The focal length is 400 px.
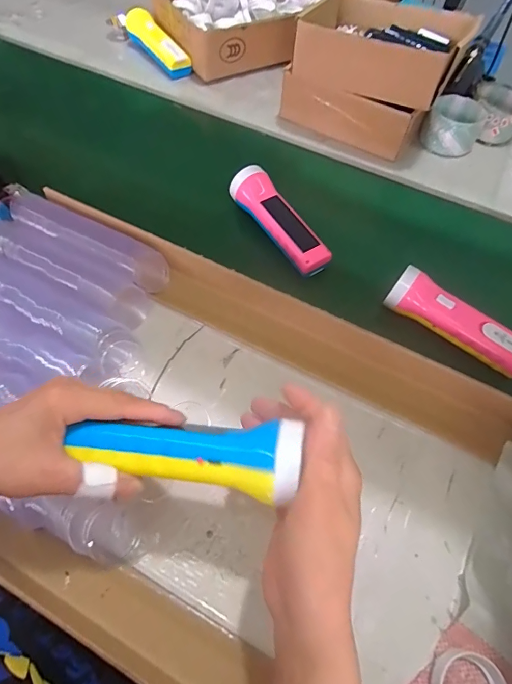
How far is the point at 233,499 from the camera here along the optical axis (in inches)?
14.64

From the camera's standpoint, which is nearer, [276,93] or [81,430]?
[81,430]

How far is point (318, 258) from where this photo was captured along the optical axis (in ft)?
1.580

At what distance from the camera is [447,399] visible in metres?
0.399

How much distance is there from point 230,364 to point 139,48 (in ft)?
2.151

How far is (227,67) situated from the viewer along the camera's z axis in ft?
2.248

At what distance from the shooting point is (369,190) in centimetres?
61.4

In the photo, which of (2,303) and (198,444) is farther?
(2,303)

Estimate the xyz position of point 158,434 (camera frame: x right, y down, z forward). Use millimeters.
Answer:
(-62, 59, 257)

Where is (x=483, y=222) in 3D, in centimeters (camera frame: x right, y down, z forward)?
(31.1, -16.3, 55.4)

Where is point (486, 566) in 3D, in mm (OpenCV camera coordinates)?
(198, 193, 348)

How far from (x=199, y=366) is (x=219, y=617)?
225 mm

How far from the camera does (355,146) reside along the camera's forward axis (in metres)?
0.622

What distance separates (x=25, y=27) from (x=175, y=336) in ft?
2.540

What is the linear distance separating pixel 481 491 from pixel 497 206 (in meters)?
0.411

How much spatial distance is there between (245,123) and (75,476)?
0.607 m

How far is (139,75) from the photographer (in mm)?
706

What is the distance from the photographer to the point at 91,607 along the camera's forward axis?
0.345 meters

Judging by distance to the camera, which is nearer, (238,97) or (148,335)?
(148,335)

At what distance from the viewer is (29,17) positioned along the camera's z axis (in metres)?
0.794

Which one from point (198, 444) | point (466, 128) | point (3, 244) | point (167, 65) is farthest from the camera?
point (167, 65)

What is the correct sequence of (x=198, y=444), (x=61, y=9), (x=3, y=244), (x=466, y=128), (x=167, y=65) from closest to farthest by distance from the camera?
(x=198, y=444), (x=3, y=244), (x=466, y=128), (x=167, y=65), (x=61, y=9)

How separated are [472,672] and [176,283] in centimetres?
44.3
